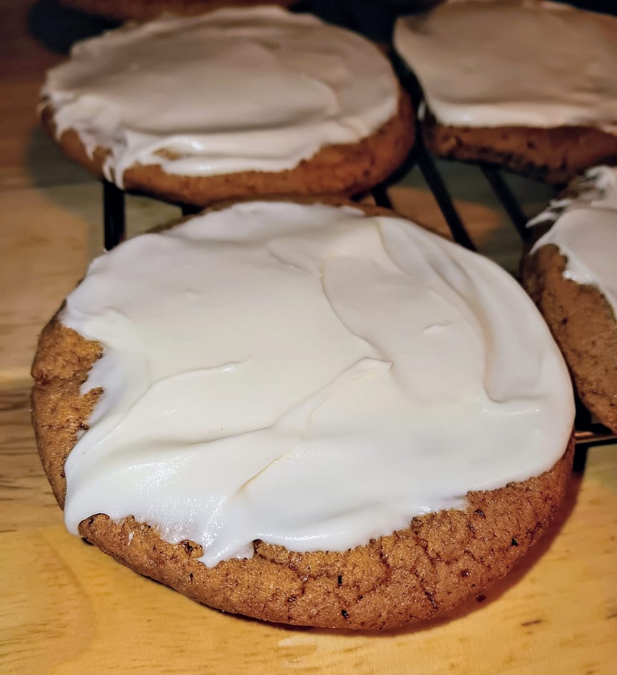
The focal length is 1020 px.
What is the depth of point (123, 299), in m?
0.17
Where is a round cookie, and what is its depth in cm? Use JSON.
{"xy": [331, 572], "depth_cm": 15.0}
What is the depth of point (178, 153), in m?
0.20
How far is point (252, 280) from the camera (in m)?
0.17
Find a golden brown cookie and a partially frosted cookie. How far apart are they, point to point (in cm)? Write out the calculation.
Golden brown cookie: at (303, 576), depth ≈ 15.0 cm
Partially frosted cookie: at (304, 412), depth ≈ 15.5 cm
Difference across the image ≈ 2.4 cm
Depth difference = 15.5 − 15.0 = 0.5 cm
Total distance = √(difference across the image² + depth difference²) = √(2.4² + 0.5²) = 2.5 cm
